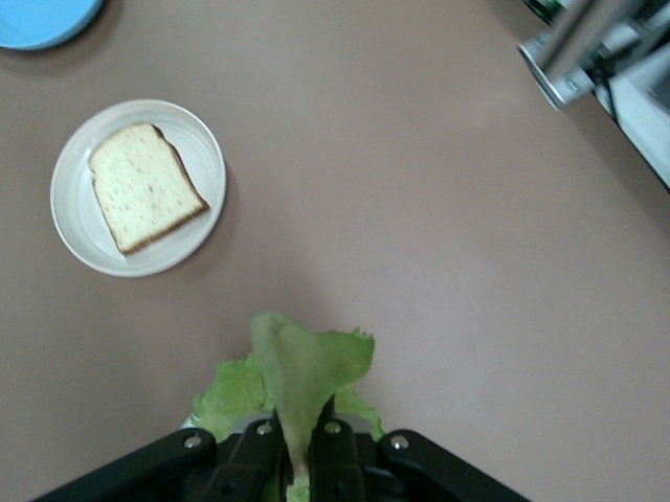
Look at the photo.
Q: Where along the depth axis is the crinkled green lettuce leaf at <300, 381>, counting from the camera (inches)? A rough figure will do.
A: 5 in
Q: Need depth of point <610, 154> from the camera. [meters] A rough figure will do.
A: 0.43 m
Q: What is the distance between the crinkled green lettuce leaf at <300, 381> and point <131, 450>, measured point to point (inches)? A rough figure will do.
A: 15 in
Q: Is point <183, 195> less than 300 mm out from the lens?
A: nope
